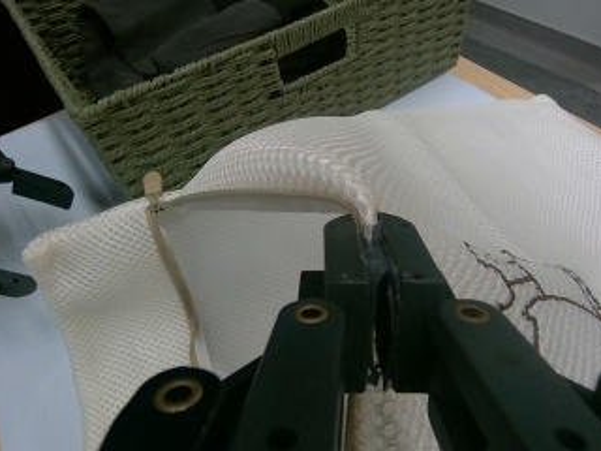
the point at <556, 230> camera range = 282 mm
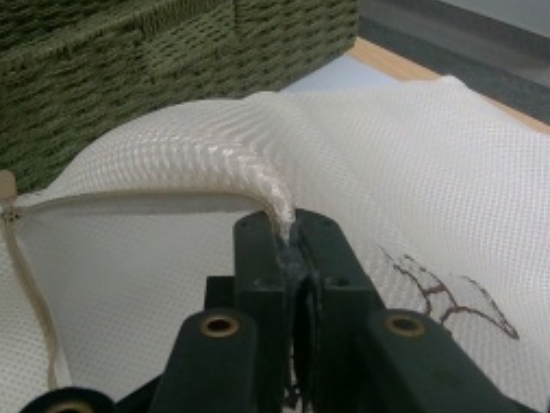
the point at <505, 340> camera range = 258 mm
